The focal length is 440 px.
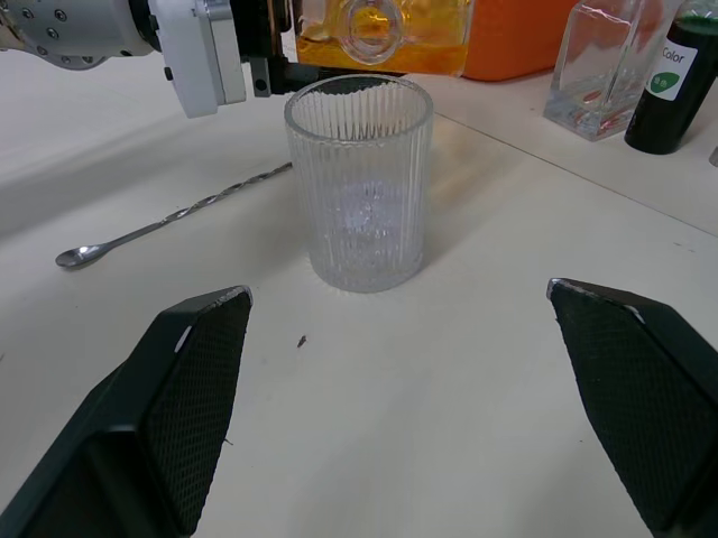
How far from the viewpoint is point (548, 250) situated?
10.17 inches

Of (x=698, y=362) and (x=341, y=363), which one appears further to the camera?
(x=341, y=363)

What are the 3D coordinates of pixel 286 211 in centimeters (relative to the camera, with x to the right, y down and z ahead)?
(-5.0, -3.4, 29.2)

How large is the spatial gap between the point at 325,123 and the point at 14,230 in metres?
0.223

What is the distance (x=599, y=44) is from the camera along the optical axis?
307 mm

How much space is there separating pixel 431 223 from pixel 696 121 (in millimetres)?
252

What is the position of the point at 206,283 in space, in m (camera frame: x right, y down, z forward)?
(-0.088, 0.012, 0.249)

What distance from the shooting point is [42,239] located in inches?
10.90

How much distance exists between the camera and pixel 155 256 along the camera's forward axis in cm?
26.4

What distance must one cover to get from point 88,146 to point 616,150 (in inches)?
16.41

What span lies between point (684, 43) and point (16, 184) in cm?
46.8

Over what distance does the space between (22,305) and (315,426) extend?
18.1cm

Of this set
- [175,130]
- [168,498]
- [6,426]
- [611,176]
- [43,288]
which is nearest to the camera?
[168,498]

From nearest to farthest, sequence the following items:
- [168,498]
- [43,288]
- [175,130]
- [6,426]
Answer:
[168,498] < [6,426] < [43,288] < [175,130]

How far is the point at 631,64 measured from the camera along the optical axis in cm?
30.6

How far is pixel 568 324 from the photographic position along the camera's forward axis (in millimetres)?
96

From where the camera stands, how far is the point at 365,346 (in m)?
0.217

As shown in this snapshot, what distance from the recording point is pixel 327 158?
187 mm

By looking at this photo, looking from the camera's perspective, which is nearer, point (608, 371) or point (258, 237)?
point (608, 371)

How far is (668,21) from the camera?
0.292 metres

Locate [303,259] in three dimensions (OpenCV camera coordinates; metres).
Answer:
(-0.035, -0.002, 0.261)

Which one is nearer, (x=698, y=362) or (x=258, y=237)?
(x=698, y=362)

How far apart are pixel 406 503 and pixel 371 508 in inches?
0.52
